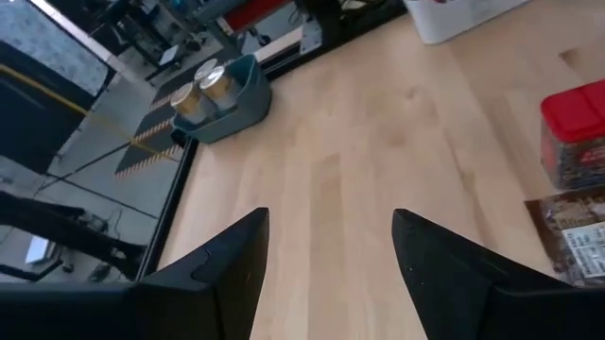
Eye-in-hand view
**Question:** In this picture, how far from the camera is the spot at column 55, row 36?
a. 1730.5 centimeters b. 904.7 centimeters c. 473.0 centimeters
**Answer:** c

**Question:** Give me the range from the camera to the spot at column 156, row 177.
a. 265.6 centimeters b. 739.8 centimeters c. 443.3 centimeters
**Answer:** a

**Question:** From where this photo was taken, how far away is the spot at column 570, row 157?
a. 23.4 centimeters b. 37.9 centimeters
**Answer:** a

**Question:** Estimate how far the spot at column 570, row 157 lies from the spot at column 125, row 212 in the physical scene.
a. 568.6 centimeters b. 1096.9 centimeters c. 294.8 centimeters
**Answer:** c

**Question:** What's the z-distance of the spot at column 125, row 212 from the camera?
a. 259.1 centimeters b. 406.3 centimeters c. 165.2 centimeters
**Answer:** a

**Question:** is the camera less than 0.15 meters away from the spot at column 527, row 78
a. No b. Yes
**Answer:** a

